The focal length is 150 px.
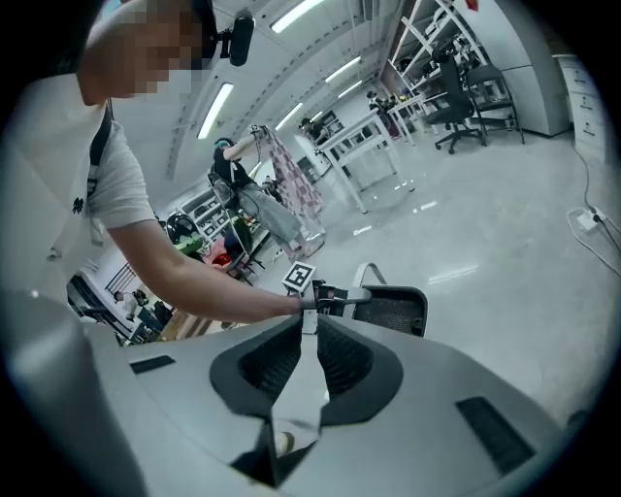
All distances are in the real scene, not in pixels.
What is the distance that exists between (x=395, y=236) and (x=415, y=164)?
4.349 ft

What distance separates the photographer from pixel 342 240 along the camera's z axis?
1.393 metres

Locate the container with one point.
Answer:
(397, 312)

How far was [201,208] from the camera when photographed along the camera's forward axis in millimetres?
2782

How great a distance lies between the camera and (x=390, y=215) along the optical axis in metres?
1.146

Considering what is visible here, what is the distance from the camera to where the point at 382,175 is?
1924 mm

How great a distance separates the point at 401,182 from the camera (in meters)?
1.432

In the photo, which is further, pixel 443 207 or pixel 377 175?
pixel 377 175

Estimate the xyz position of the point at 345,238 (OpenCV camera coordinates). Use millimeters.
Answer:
(339, -72, 1374)

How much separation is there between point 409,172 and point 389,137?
2.407ft

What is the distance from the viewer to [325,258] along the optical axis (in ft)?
4.423

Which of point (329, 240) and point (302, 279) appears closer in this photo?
point (302, 279)

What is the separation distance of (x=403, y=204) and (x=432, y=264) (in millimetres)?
715

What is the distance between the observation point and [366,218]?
1.380 meters

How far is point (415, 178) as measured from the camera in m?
1.282

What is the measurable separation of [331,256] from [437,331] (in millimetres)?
976

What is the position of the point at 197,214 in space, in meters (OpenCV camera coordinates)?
(-2.438, -0.686, 2.665)
